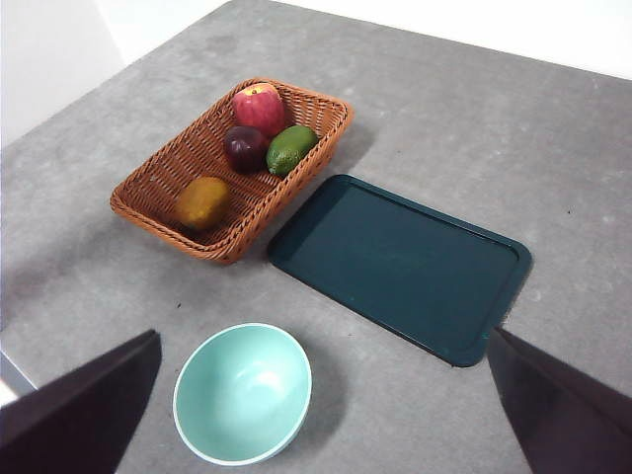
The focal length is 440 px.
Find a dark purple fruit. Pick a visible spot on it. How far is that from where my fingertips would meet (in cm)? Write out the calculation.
Where the fingertips would meet: pixel (327, 342), depth ≈ 12.3 cm
Dark purple fruit: pixel (245, 146), depth ≈ 56.6 cm
Forward = object depth - fingertip depth = 56.6 - 12.3 = 44.3 cm
Right of the fingertips ≈ -10.1 cm
Down from the fingertips ≈ -14.3 cm
Straight-line distance = sqrt(forward^2 + right^2 + down^2) = sqrt(44.3^2 + (-10.1)^2 + (-14.3)^2) = 47.6 cm
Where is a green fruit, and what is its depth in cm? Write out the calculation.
Location: (290, 148)
Edges: (268, 169), (309, 127)
Span in pixels = sqrt((309 - 268)^2 + (169 - 127)^2) = 59 px
Actual span ≈ 7.6 cm
Depth = focal length * actual span / span in pixels = 440 * 7.6 / 59 = 56.7 cm
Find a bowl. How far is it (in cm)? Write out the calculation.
Location: (243, 392)
Edges: (174, 394), (310, 394)
Span in pixels = 310 - 174 = 136 px
Actual span ≈ 11.9 cm
Depth = focal length * actual span / span in pixels = 440 * 11.9 / 136 = 38.5 cm
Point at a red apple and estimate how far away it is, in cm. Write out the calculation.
Location: (259, 107)
Edges: (239, 123), (282, 99)
Span in pixels = sqrt((282 - 239)^2 + (123 - 99)^2) = 49 px
Actual span ≈ 6.8 cm
Depth = focal length * actual span / span in pixels = 440 * 6.8 / 49 = 61.1 cm
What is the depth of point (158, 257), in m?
0.553
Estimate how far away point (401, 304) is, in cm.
46.6
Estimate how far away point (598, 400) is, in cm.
8.3
